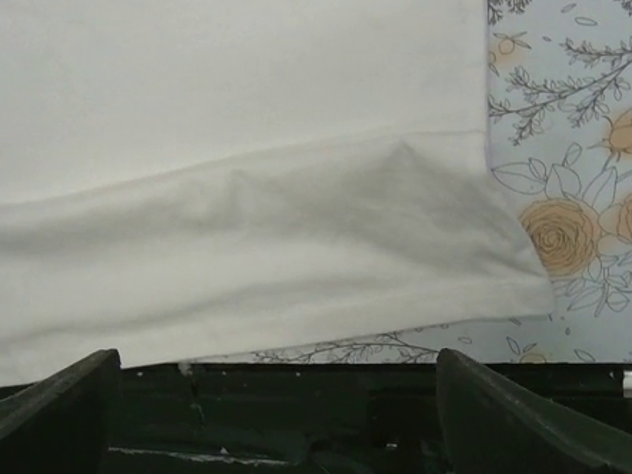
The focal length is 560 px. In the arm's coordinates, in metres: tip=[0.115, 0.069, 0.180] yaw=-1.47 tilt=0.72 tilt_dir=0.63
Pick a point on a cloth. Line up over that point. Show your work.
Cloth: pixel (162, 151)
Going straight down, the gripper lands at: (411, 251)
Error right in the image ≈ -0.156 m
Error up in the image ≈ 0.050 m
Image right, in the arm's axes = (cos(yaw), sin(yaw)) = (cos(-1.47), sin(-1.47)) = (0.101, -0.995)
Image up, in the arm's axes = (-sin(yaw), cos(yaw)) = (0.995, 0.101)
Move = error right · image right + error up · image up = -0.156 · (0.101, -0.995) + 0.050 · (0.995, 0.101) = (0.034, 0.160) m
Goal = tip + move = (0.115, 0.069) + (0.034, 0.160) = (0.149, 0.229) m
Length of the move = √(0.034² + 0.160²) = 0.164 m
Already lined up (within 0.02 m)? 0.164 ≥ 0.02, so no
